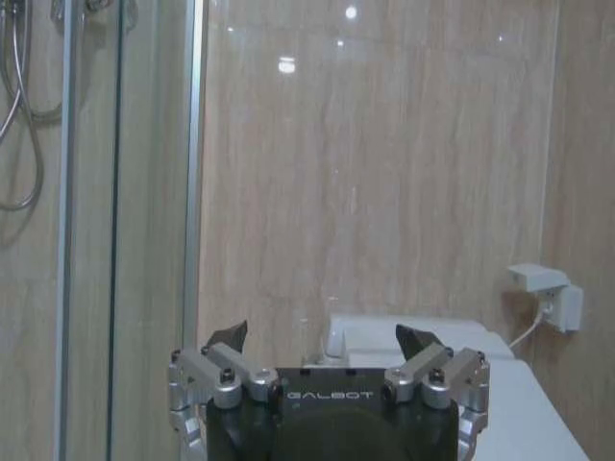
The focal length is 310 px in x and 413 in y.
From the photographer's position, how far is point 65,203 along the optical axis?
0.46 metres

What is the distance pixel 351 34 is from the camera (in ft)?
3.13

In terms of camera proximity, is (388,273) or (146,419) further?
(388,273)

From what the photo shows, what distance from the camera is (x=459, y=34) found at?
3.228 ft

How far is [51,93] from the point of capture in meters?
0.90

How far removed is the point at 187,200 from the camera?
2.883 ft

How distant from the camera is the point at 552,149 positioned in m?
0.99

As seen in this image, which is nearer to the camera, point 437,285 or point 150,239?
point 150,239

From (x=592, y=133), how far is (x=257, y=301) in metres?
1.03

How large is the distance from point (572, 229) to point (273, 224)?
89.7cm

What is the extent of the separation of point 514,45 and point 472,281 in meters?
0.59

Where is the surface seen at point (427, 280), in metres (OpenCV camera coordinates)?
(0.362, 0.108, 0.952)

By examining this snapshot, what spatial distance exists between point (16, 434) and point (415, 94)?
4.510 feet

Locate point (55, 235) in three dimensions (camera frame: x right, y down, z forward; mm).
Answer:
(-728, 5, 902)

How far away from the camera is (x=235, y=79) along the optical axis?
923 millimetres

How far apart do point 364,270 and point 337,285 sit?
88 millimetres

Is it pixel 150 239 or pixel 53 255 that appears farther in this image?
pixel 53 255

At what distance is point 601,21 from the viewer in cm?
88.7

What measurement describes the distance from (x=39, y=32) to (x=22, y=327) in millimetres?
635

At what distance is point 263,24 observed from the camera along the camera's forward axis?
93.2cm

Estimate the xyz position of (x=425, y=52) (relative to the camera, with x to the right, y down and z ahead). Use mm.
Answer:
(364, -425, 972)
